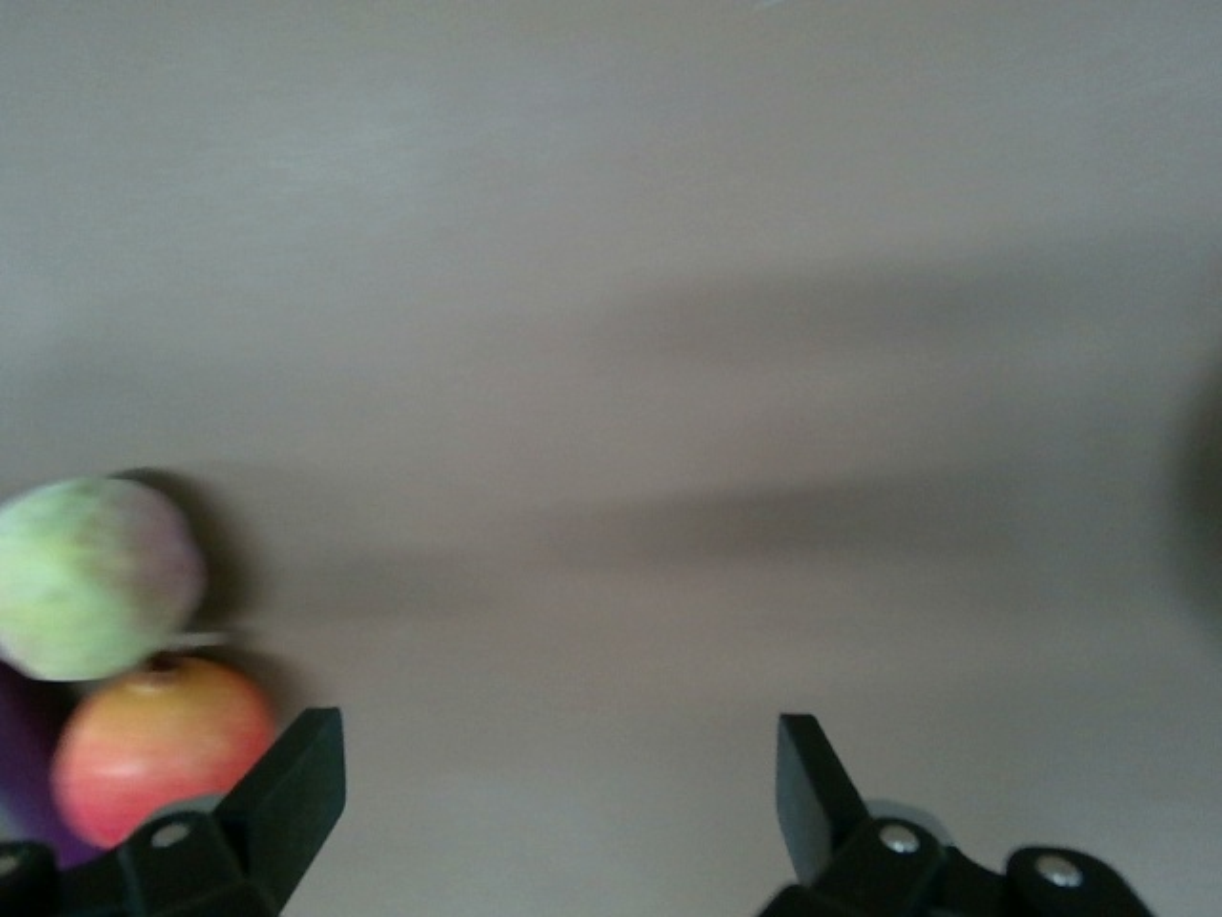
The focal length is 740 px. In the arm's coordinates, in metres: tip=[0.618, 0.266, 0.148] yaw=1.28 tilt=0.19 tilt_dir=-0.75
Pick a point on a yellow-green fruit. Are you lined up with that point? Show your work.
Yellow-green fruit: at (94, 574)
Going straight down, the gripper lands at: (616, 502)
Error right in the image ~ -0.191 m
Error up in the image ~ -0.012 m
Image right, in the arm's axes = (cos(yaw), sin(yaw)) = (cos(1.28), sin(1.28)) = (0.287, 0.958)
Image up, in the arm's axes = (-sin(yaw), cos(yaw)) = (-0.958, 0.287)
Move = error right * image right + error up * image up = -0.191 * (0.287, 0.958) + (-0.012) * (-0.958, 0.287) = (-0.043, -0.186) m
New position = tip + move = (0.618, 0.266) + (-0.043, -0.186) = (0.575, 0.080) m
Length of the move = sqrt((-0.043)**2 + (-0.186)**2) = 0.191 m
Lined up (within 0.02 m)? 0.191 >= 0.02, so no
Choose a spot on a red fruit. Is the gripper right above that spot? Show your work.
Red fruit: at (161, 746)
Going straight down, the gripper lands at: (616, 502)
Error right in the image ~ -0.182 m
Error up in the image ~ -0.090 m
Image right, in the arm's axes = (cos(yaw), sin(yaw)) = (cos(1.28), sin(1.28)) = (0.287, 0.958)
Image up, in the arm's axes = (-sin(yaw), cos(yaw)) = (-0.958, 0.287)
Move = error right * image right + error up * image up = -0.182 * (0.287, 0.958) + (-0.090) * (-0.958, 0.287) = (0.034, -0.200) m
New position = tip + move = (0.618, 0.266) + (0.034, -0.200) = (0.652, 0.066) m
Length of the move = sqrt(0.034**2 + (-0.200)**2) = 0.203 m
Lined up (within 0.02 m)? 0.203 >= 0.02, so no
